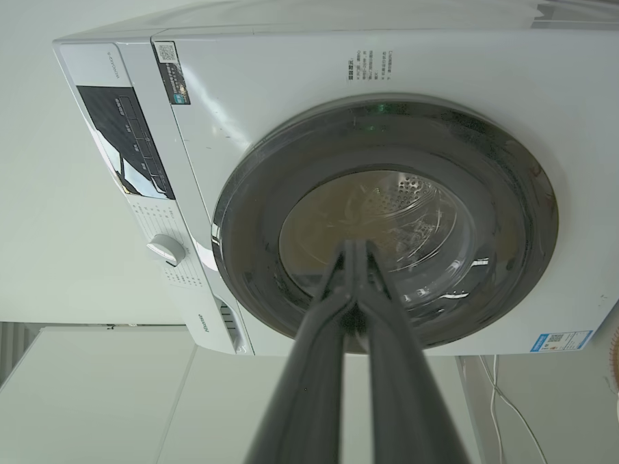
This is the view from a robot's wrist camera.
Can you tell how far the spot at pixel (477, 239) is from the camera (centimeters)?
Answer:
about 48.3 cm
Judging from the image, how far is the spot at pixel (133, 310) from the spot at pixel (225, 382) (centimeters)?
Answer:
about 62.8 cm
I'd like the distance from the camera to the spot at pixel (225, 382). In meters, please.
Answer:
about 1.360 m
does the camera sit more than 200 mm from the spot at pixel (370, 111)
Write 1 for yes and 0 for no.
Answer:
1
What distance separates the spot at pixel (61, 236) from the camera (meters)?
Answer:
about 1.451 m
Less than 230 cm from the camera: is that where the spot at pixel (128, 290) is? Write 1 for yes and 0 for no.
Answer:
1
